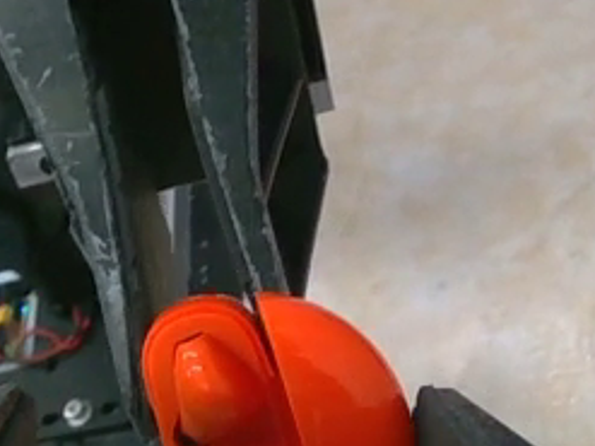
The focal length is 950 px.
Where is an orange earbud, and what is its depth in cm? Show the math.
Position in the image: (268, 418)
Opposite edges: (166, 444), (413, 431)
Apparent size = √((413 - 166)² + (444 - 431)²) = 247 px
Actual size ≈ 4.1 cm
Depth = focal length × actual size / apparent size = 950 × 4.1 / 247 = 15.8 cm
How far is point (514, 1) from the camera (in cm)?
50.6
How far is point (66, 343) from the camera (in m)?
0.500
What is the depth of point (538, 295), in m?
0.421
